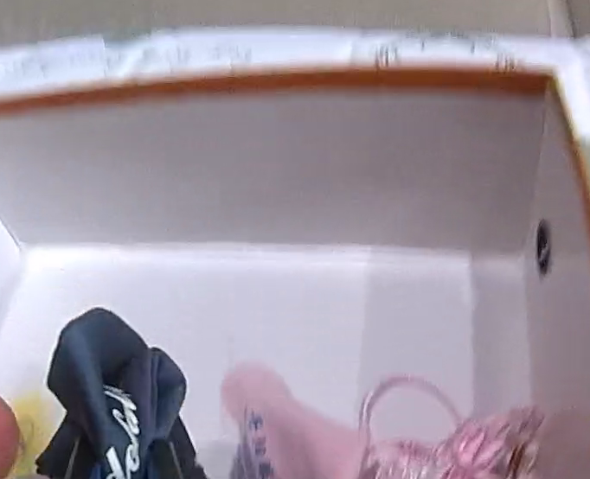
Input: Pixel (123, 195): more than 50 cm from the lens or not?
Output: No
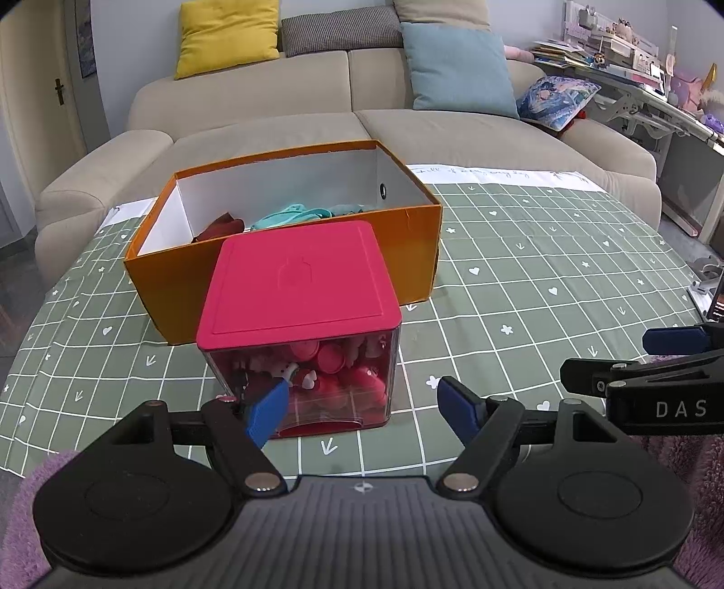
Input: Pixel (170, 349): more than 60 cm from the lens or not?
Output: No
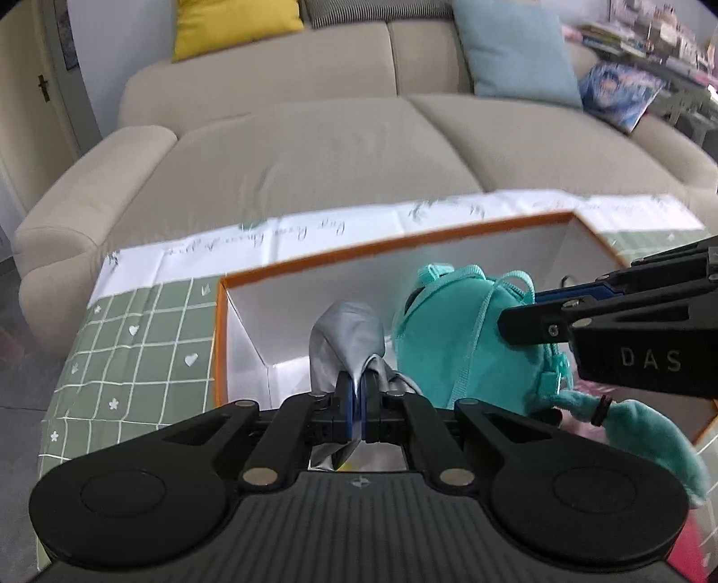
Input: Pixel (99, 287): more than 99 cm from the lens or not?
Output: No
